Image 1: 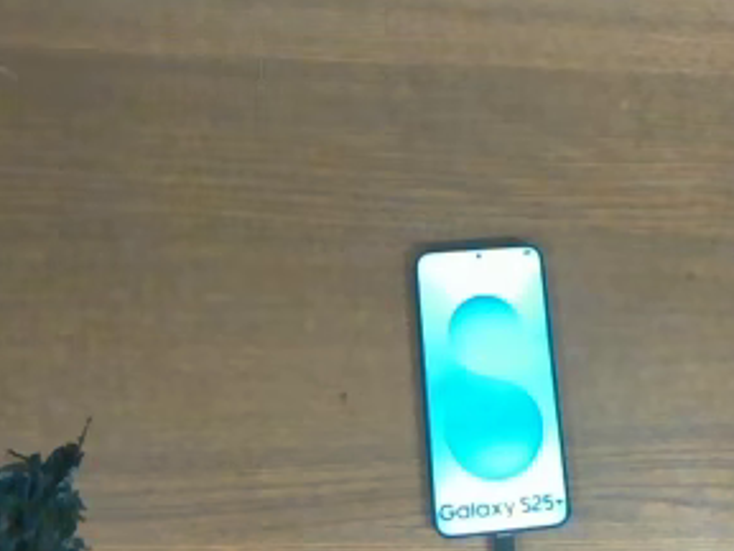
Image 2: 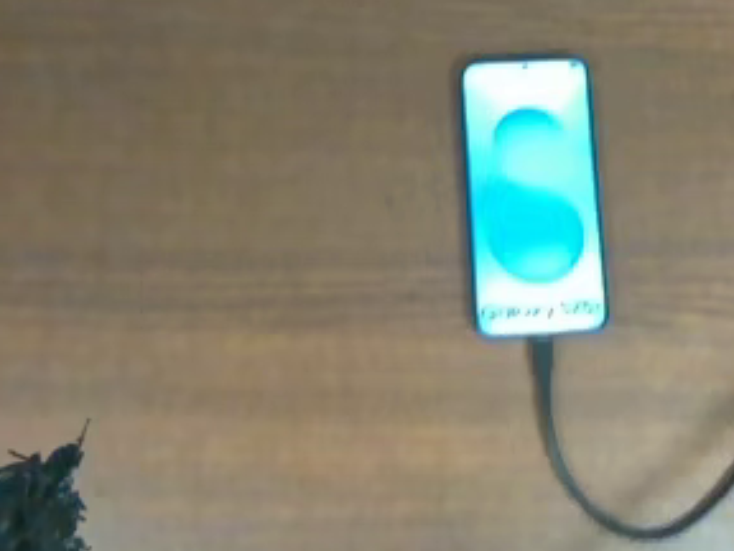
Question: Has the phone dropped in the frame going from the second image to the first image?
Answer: yes

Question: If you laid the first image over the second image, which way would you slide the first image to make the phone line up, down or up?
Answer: up

